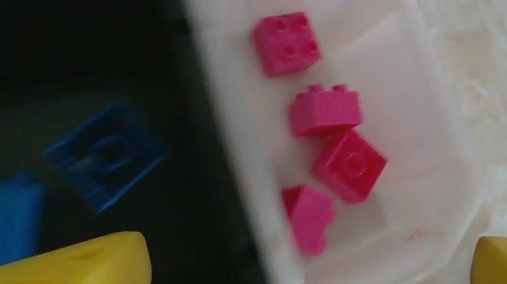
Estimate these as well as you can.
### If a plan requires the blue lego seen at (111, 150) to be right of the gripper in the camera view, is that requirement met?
no

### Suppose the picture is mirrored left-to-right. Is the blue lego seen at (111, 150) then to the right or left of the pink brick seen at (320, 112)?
right

